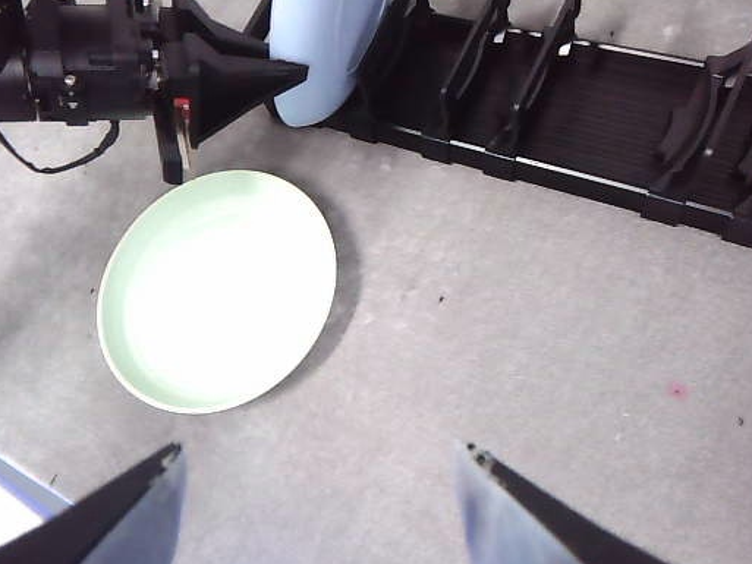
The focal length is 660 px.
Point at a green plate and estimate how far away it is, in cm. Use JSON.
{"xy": [222, 276], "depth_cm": 53.0}
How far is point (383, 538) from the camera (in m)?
0.428
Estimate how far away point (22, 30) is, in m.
0.347
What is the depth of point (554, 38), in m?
0.436
